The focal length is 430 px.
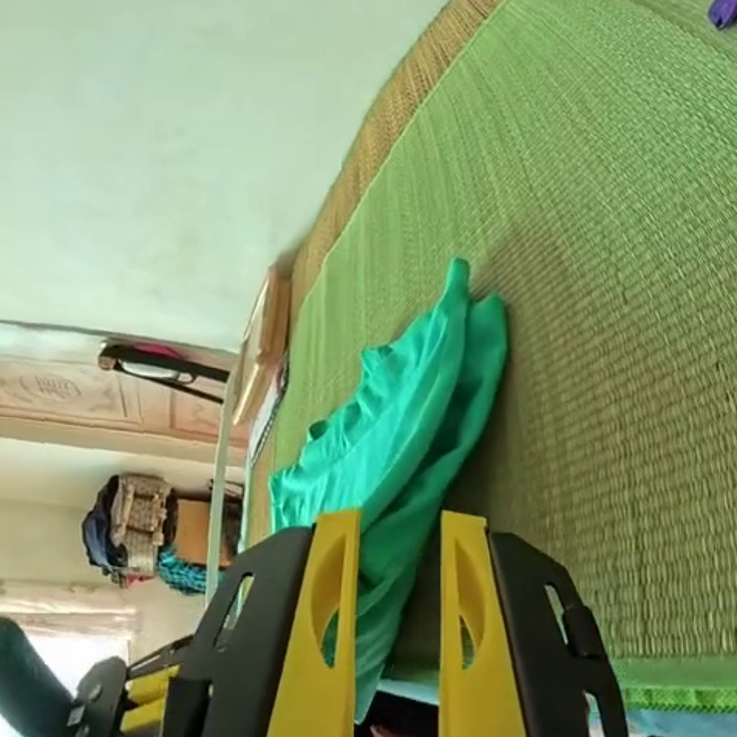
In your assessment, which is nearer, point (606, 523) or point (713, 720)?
point (713, 720)

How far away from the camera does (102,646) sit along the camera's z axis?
243.0 cm

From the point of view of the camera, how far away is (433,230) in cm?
50.6

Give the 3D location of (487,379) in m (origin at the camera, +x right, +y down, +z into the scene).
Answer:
(0.081, 0.005, 0.297)

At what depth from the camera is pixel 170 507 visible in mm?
2503

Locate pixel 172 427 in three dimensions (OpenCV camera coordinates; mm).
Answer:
(-1077, 263, 2264)

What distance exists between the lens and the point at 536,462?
0.818ft

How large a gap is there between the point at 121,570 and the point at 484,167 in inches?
110.53

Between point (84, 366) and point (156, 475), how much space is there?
107.9 cm

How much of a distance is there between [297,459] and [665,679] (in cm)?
73.9

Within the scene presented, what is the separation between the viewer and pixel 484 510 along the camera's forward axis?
0.276 metres

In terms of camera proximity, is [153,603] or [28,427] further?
[153,603]

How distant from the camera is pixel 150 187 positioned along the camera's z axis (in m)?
1.056

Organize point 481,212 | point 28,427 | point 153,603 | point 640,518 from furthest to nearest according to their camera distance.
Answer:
point 153,603 > point 28,427 > point 481,212 > point 640,518

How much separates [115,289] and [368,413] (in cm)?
122.3

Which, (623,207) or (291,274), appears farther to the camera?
(291,274)

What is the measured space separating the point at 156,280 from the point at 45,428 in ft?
4.910

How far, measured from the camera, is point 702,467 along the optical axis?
150 mm

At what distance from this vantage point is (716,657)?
0.106m

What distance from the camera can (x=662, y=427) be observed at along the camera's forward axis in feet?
0.581

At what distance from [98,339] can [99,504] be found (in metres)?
1.262

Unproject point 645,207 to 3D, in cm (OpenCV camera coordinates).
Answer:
(15.7, -10.8, 22.9)

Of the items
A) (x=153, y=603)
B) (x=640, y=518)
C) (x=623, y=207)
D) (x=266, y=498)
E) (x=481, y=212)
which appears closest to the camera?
(x=640, y=518)
